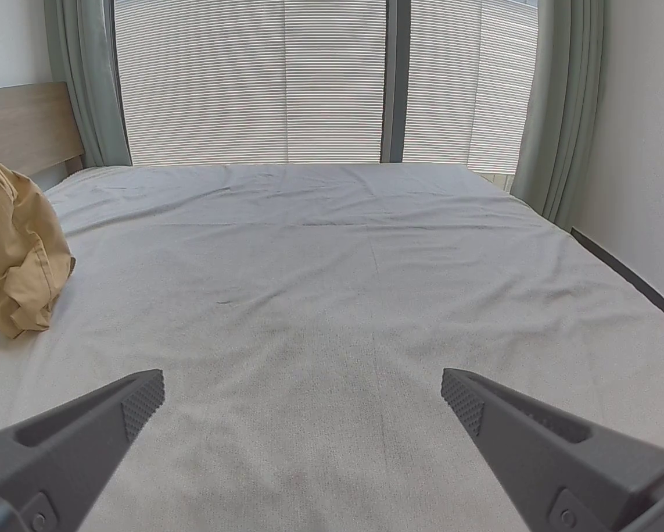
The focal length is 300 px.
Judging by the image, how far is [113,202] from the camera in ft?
2.80

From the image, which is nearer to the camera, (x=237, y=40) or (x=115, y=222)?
(x=115, y=222)

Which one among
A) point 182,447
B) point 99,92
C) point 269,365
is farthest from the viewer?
point 99,92

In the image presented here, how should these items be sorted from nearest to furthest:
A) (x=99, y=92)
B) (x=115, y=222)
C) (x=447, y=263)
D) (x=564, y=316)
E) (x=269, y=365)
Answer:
(x=269, y=365) → (x=564, y=316) → (x=447, y=263) → (x=115, y=222) → (x=99, y=92)

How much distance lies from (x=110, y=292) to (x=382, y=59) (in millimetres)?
1463

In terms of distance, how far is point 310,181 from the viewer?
1082 millimetres

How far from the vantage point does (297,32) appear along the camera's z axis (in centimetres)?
113.9

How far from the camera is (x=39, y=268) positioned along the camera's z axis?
0.38 meters

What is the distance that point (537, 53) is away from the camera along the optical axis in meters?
1.09

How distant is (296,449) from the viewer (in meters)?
0.30

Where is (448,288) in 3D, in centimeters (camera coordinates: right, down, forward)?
(21.8, 4.5, 55.4)

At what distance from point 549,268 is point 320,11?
1.38 m

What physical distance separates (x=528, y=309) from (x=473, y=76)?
125.5cm

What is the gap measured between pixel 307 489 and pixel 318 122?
1443mm

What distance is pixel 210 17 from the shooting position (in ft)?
3.44

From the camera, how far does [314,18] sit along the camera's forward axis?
1.11m

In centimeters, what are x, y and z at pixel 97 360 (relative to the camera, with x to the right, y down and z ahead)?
(-34.2, 15.3, 36.6)

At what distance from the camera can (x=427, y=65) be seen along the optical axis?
1182 mm

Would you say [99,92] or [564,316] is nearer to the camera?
[564,316]

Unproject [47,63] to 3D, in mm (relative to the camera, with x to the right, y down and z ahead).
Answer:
(-1395, -956, 870)

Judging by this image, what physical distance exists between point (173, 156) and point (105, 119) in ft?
1.32

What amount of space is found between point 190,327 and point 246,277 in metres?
0.15

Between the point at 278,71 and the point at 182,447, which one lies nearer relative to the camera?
the point at 182,447
